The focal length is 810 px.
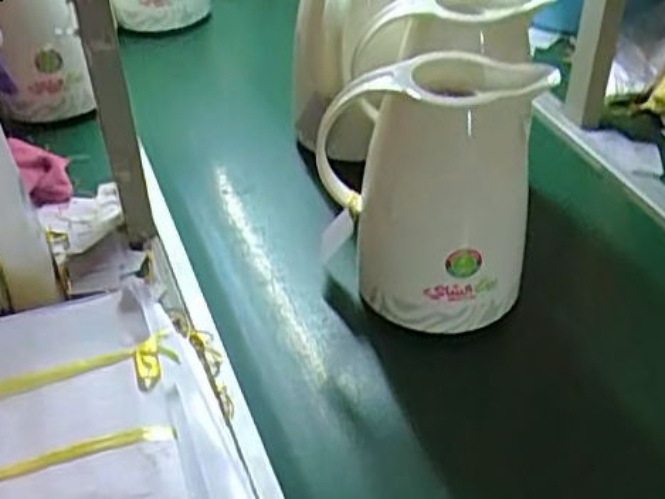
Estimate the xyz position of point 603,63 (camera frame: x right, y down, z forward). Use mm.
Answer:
(345, -238, 1035)

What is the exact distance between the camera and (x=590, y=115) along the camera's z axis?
106.3 cm

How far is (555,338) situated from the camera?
2.471ft

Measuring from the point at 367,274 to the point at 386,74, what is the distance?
0.637 ft

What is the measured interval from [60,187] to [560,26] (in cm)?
78.0

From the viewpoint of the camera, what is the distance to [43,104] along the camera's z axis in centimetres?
109.0

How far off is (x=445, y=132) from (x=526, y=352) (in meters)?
0.209

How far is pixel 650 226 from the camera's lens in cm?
93.8

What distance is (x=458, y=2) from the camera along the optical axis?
0.827 metres

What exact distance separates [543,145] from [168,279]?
0.534m

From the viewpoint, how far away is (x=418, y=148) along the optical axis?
68.6 centimetres

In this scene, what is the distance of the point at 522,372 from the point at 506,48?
339mm

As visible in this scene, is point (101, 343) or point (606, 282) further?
point (606, 282)

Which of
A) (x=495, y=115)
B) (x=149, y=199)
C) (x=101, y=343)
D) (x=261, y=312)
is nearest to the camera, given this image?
(x=101, y=343)

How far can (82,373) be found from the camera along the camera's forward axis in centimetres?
59.3

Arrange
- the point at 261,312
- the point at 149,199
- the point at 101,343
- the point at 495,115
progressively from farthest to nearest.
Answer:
the point at 149,199 → the point at 261,312 → the point at 495,115 → the point at 101,343

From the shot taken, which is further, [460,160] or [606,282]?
[606,282]

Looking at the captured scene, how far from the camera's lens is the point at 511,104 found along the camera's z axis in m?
0.696

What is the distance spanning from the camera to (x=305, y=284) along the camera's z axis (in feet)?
2.730

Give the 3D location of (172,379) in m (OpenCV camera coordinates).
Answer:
(-0.121, 0.098, 0.618)

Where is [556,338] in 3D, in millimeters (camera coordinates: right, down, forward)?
(208, 82, 753)

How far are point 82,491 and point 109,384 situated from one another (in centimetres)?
10.5
